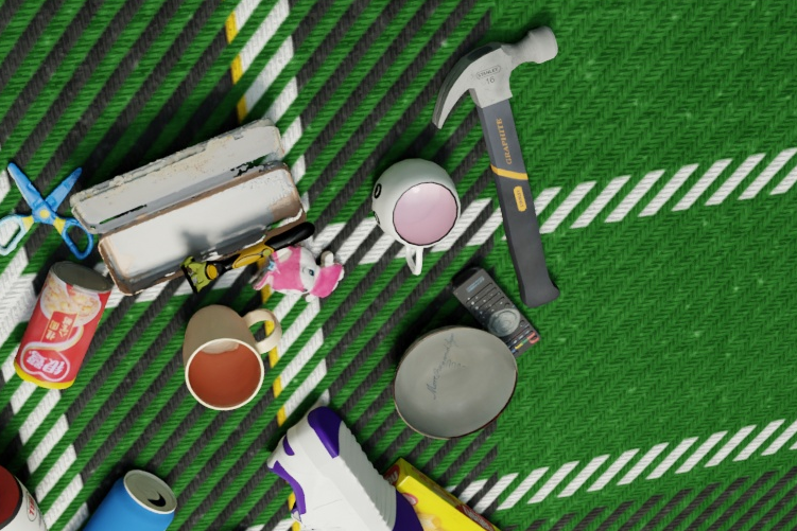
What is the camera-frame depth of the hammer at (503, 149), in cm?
106.5
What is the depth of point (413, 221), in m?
1.00
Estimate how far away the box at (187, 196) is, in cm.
99.1
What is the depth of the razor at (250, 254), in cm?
101.2
